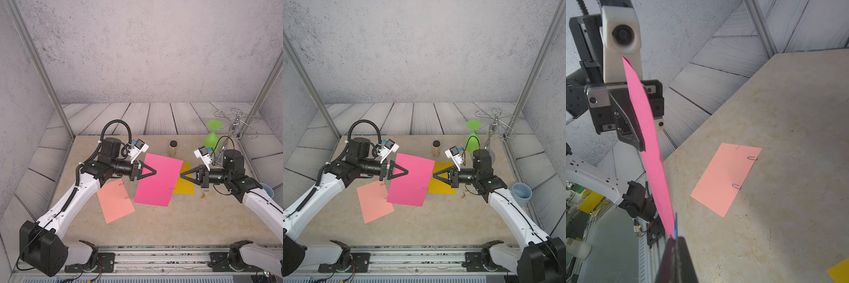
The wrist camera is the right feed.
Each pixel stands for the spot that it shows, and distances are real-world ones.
### How long would a straight line from the spot at pixel x=574, y=40 to the spot at pixel x=721, y=173 be?
43.2 centimeters

### So how far away from us is the spot at pixel x=577, y=205 in this picture?
82.8 centimeters

### From the spot at pixel x=577, y=267, how far is the spot at pixel x=671, y=12?
104.5 centimeters

### Tell me how far into the scene the spot at pixel x=721, y=173 sits, measured from the camera.
49.1 centimeters

### Please report the distance between the lens and the spot at pixel x=720, y=14.
64.2 centimeters

### Camera-to-spot at pixel x=685, y=117 range?
72.7 centimeters

